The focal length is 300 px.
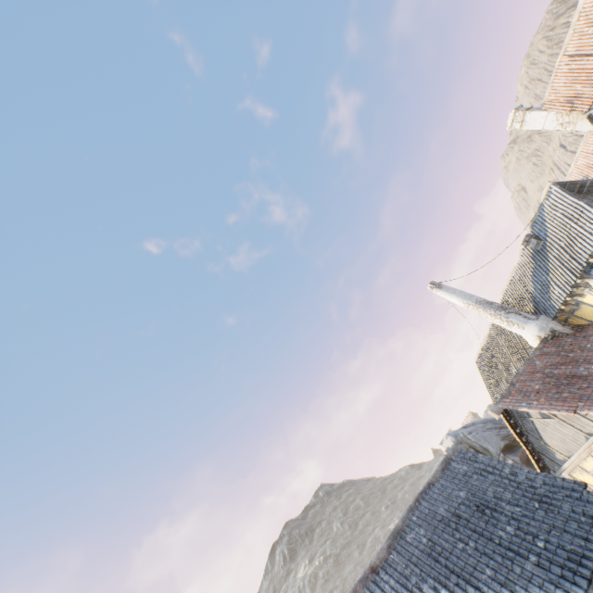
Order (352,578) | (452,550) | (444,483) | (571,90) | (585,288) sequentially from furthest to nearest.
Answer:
(352,578)
(571,90)
(585,288)
(444,483)
(452,550)

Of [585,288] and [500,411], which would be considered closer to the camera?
[500,411]

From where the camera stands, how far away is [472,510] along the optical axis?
7.95 m

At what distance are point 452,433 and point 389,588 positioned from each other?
1543 centimetres

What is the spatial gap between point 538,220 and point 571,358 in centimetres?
770

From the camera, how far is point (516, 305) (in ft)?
58.7

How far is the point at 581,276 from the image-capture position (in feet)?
44.7

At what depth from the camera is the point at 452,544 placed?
7461 millimetres

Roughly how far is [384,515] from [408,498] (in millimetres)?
7476

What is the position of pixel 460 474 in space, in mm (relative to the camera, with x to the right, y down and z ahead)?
(5033, 5489, 9125)

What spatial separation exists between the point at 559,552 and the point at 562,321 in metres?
12.3

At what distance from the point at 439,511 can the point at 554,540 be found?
2.58 metres

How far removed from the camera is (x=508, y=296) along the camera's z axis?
1881cm

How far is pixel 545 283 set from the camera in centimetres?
1532

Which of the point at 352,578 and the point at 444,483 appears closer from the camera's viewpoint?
the point at 444,483

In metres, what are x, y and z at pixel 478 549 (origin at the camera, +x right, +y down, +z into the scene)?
(4.36, 6.06, 7.09)

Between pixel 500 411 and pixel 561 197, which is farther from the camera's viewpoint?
pixel 561 197

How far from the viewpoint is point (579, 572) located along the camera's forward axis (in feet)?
19.2

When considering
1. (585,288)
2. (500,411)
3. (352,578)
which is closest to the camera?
(500,411)

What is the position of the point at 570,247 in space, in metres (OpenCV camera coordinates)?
(12.64, -2.25, 13.69)

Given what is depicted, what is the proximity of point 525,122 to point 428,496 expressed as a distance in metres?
26.9

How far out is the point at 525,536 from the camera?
6.84 metres

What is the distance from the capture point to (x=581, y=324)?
14352mm
